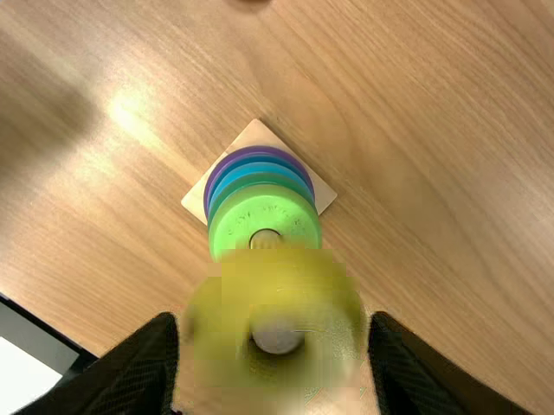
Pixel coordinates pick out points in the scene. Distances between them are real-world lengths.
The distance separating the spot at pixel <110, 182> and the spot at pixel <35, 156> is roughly 5.8 cm.
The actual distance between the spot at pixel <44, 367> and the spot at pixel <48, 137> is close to 21.0 cm.
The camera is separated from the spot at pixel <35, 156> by 25.0 cm.
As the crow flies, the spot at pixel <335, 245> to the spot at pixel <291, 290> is 21.1 cm.
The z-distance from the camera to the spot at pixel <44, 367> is 30.2 cm.
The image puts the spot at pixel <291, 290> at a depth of 7.7 cm.
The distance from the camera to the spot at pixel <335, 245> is 28.3 cm.
